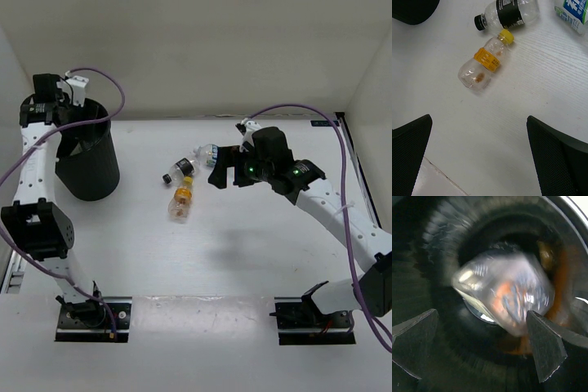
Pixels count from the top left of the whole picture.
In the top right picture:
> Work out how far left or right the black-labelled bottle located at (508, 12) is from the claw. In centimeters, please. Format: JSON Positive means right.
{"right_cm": 4.9}
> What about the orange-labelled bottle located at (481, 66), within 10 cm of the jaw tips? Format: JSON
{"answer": false}
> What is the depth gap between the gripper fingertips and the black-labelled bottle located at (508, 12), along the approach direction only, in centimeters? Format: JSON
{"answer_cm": 24.7}
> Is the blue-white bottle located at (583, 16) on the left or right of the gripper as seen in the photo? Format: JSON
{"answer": "right"}
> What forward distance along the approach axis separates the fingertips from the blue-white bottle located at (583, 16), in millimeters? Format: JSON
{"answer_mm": 187}
